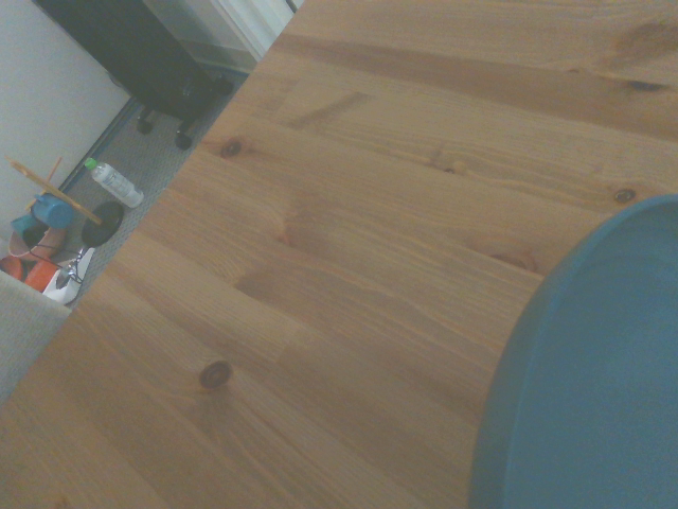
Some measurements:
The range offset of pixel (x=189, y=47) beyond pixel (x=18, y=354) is 119.2 centimetres.
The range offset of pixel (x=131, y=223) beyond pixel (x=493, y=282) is 116.1 centimetres.
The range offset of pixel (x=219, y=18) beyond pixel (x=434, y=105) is 103.6 centimetres.
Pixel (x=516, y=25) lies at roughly 46.7 centimetres from the camera.
